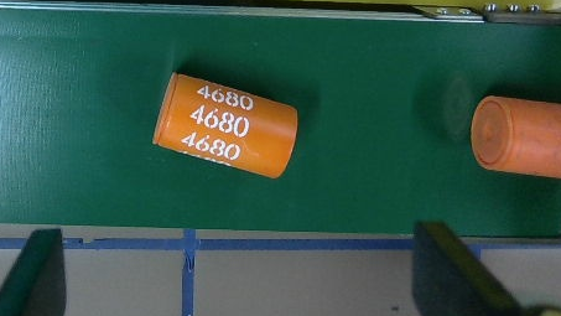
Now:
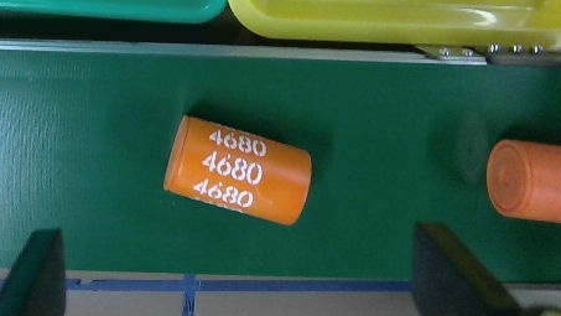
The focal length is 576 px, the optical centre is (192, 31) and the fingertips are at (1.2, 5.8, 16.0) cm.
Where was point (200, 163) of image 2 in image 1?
[188, 116]
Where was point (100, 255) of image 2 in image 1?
[95, 210]
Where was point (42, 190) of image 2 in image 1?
[34, 146]
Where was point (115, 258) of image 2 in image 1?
[110, 213]
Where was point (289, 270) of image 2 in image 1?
[279, 225]
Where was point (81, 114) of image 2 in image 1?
[71, 72]
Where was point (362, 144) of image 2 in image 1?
[349, 100]
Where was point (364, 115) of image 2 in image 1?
[353, 72]
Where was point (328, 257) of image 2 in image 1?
[316, 210]
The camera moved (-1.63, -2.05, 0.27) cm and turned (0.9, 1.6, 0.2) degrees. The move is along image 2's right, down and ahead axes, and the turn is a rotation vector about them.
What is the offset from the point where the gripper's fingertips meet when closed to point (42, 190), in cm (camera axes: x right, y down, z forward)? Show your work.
Same point in image 1: (34, 146)
Lens distortion: small
Without the rotation = (34, 146) rotated by (-0.9, -1.6, -0.2) degrees = (16, 157)
Shift in y = 157 − 190 = -33 px
Pixels from centre = 157 − 31 = 126 px
Depth = (focal length × move down − pixels from centre × move ahead) / shift = (576 × (-2.05) − 126 × 0.27) / (-33) = (-1180.8 − 34.02) / (-33) = -1214.82 / (-33) = 36.8 cm
Right of the camera = (x − centre x) × depth / focal length = (42 − 192) × 36.8 / 576 = -9.6 cm
Down from the camera = (y − centre y) × depth / focal length = (190 − 31) × 36.8 / 576 = 10.2 cm
Offset = (right, down, depth) − fingertips = (-9.6, 10.2, 36.8) − (1.2, 5.8, 16.0) = (-10.8, 4.4, 20.8) cm
Would closing now pinch that exact spot? no
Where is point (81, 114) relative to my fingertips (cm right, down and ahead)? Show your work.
Same point in image 1: (71, 72)
Lens distortion: small
Without the rotation = (71, 72) rotated by (-0.9, -1.6, -0.2) degrees = (54, 82)
Shift in y = 82 − 114 = -32 px
Pixels from centre = 82 − 31 = 51 px
Depth = (focal length × move down − pixels from centre × move ahead) / shift = (576 × (-2.05) − 51 × 0.27) / (-32) = (-1180.8 − 13.77) / (-32) = -1194.57 / (-32) = 37.3 cm
Right of the camera = (x − centre x) × depth / focal length = (81 − 192) × 37.3 / 576 = -7.2 cm
Down from the camera = (y − centre y) × depth / focal length = (114 − 31) × 37.3 / 576 = 5.4 cm
Offset = (right, down, depth) − fingertips = (-7.2, 5.4, 37.3) − (1.2, 5.8, 16.0) = (-8.4, -0.4, 21.3) cm
Would closing now pinch that exact spot? no
